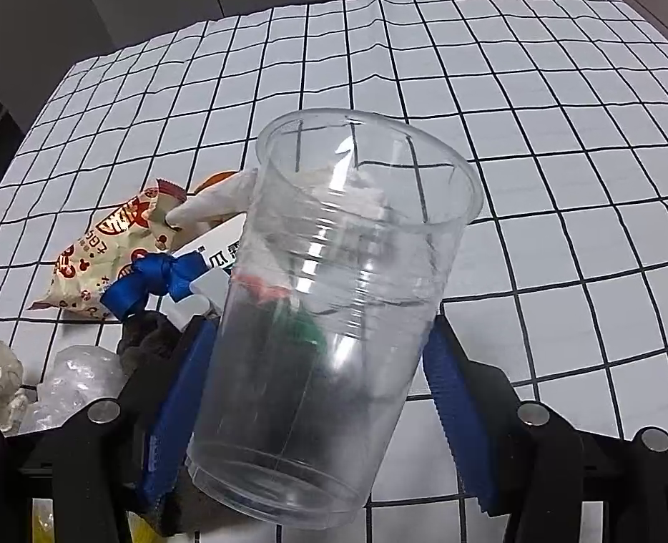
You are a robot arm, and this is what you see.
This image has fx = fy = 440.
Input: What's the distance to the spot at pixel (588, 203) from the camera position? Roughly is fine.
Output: 23 cm
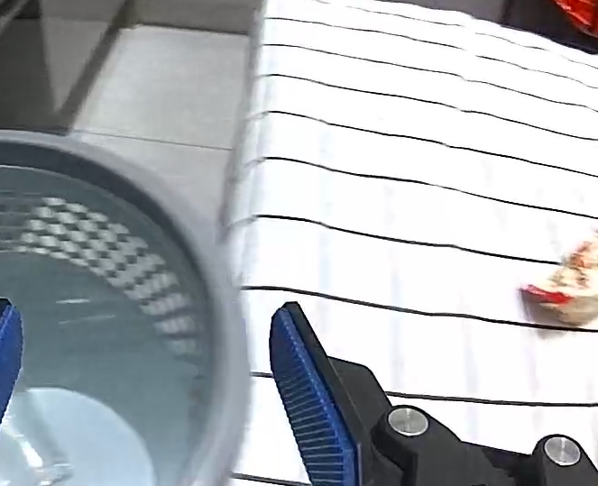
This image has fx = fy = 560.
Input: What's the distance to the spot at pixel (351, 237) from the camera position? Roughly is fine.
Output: 30 cm
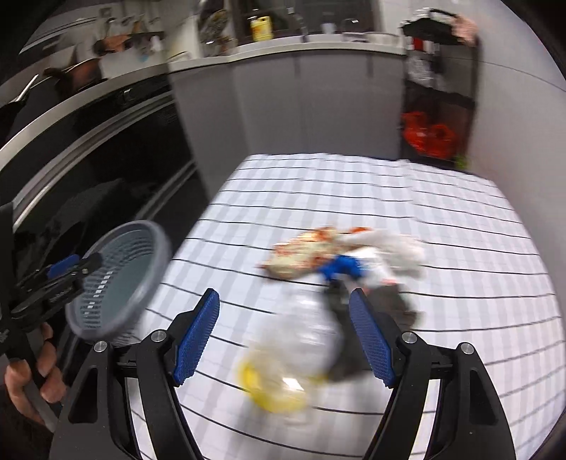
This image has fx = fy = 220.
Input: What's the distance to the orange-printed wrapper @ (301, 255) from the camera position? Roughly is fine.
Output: 26 cm
